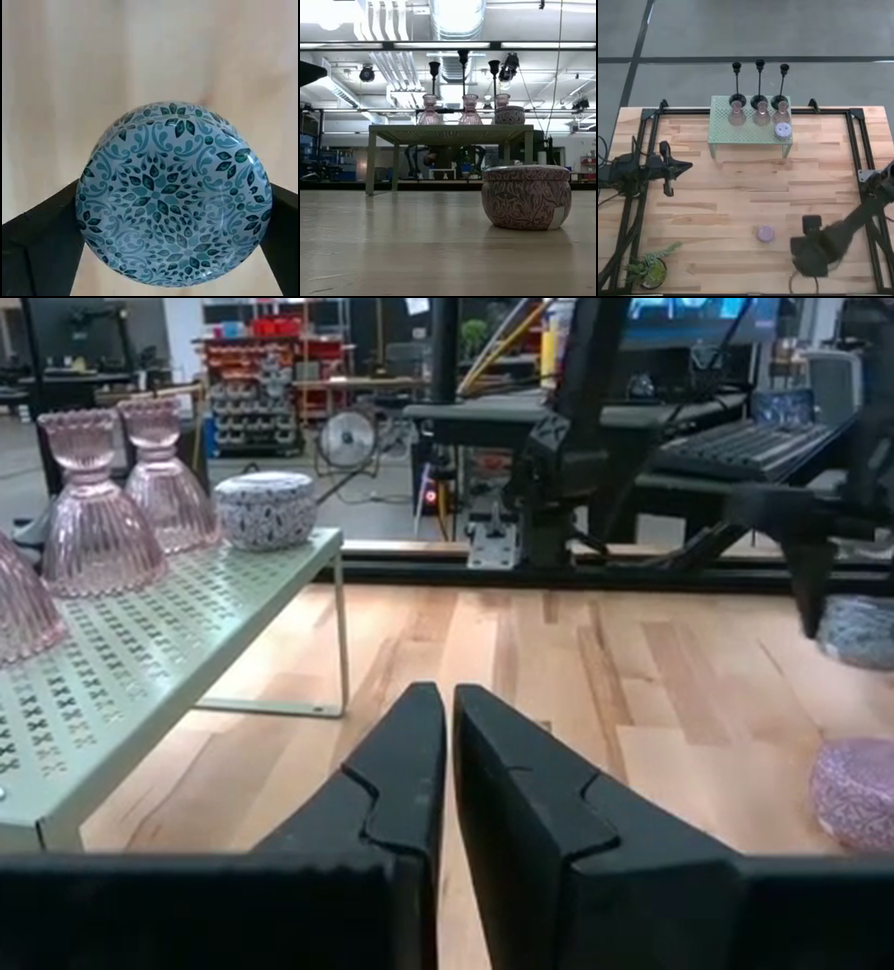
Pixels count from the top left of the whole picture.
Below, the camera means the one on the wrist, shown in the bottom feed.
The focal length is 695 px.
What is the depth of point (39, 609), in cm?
30.3
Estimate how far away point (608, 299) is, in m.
0.615
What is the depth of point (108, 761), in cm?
22.0
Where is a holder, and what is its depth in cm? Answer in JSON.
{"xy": [875, 628], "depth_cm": 47.0}
